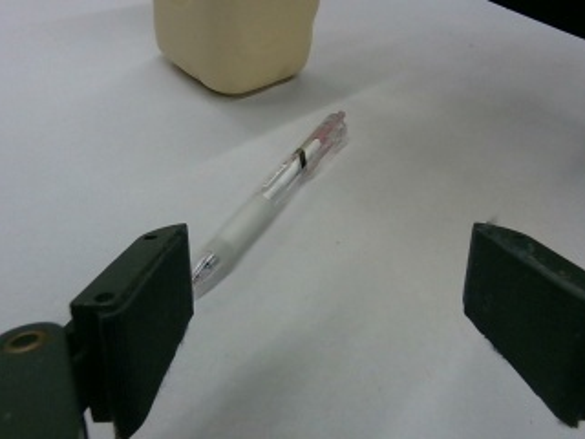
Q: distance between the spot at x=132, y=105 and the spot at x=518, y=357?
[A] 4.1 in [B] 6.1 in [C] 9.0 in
C

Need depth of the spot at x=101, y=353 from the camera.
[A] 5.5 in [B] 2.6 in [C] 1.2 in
B

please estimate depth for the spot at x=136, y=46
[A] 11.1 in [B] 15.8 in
A

